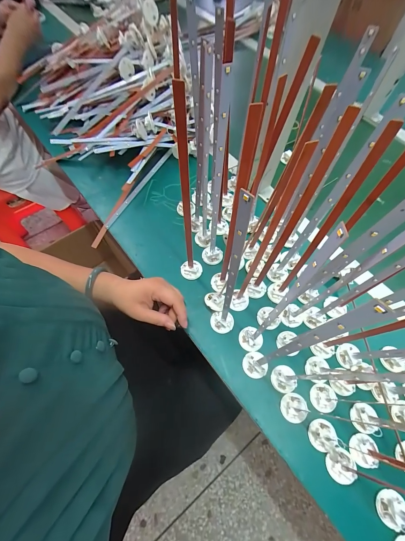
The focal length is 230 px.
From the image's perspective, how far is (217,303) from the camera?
380mm

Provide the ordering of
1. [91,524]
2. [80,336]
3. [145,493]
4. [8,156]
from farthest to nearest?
[8,156] → [145,493] → [80,336] → [91,524]

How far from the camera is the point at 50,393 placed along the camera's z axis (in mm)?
195

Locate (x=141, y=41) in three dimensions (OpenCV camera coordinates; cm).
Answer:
(-12.2, -46.2, 49.6)

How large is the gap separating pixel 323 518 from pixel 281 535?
163 millimetres

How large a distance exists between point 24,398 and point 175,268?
0.285m

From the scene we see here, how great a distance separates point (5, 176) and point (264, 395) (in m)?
0.956

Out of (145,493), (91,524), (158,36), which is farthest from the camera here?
(158,36)

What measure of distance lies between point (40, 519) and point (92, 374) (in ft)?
0.337

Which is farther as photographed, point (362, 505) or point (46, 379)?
point (362, 505)

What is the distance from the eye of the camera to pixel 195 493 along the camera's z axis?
829 mm

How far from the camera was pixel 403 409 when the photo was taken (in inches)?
12.62

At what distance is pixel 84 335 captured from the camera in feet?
0.810

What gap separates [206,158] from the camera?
29.2cm

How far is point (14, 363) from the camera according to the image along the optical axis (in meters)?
0.189

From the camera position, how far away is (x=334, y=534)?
76.0 centimetres

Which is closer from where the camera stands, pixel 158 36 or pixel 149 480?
pixel 149 480

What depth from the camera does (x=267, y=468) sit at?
2.832 feet

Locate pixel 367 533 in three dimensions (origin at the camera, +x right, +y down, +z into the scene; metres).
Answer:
(0.211, 0.334, 0.274)

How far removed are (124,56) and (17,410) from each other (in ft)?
2.114

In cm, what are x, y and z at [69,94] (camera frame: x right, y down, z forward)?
(-31.3, -41.4, 57.8)

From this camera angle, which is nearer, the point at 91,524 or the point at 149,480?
the point at 91,524

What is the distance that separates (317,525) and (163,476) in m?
0.763
